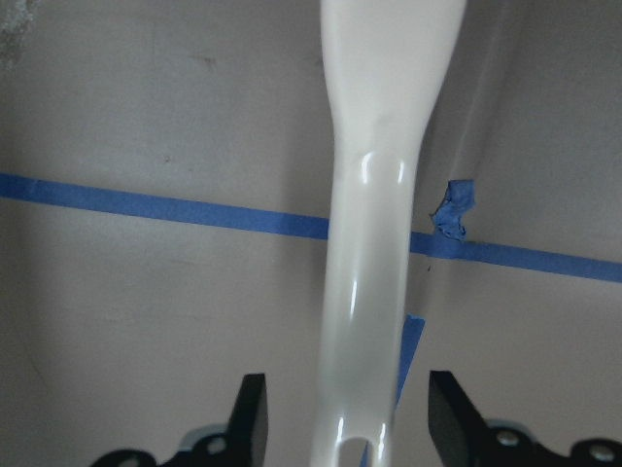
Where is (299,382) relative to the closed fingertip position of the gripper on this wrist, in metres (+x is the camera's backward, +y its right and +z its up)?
(-0.065, -0.018, -0.017)

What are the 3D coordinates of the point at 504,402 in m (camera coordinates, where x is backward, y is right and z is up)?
(-0.240, 0.102, -0.090)

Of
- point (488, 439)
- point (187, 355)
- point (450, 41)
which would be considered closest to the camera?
point (488, 439)

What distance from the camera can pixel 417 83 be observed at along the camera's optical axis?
134mm

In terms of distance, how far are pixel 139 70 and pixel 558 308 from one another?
213 millimetres

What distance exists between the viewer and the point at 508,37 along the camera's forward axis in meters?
0.17

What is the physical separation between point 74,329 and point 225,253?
0.08 metres

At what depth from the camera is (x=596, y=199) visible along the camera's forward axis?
197mm

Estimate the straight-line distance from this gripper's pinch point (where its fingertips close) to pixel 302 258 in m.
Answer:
0.06

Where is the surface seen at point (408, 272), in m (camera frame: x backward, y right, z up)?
(-0.205, 0.043, -0.018)

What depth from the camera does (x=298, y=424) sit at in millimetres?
236

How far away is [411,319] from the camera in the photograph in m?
0.21

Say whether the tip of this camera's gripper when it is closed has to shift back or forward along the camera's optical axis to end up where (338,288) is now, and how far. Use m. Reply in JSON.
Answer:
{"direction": "back", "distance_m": 0.024}

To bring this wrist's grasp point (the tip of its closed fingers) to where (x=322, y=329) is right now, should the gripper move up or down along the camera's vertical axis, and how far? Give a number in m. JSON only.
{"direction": "up", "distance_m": 0.027}

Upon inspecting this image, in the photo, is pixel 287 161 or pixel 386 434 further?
pixel 287 161

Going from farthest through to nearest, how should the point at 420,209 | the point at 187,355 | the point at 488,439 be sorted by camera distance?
the point at 187,355, the point at 420,209, the point at 488,439

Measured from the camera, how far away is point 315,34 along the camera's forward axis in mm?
164

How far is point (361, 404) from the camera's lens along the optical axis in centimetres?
14.1

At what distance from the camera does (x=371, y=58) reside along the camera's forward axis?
0.425ft

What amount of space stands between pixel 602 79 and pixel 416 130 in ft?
0.32

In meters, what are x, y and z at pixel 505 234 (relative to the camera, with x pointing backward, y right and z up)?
(-0.201, 0.086, -0.001)

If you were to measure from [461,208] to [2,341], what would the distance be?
0.21 meters

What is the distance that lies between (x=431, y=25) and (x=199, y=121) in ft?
0.30

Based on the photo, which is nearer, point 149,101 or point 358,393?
point 358,393

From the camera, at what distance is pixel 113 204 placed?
18.4 centimetres

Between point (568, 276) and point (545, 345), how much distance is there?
39mm

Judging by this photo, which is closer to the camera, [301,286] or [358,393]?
[358,393]
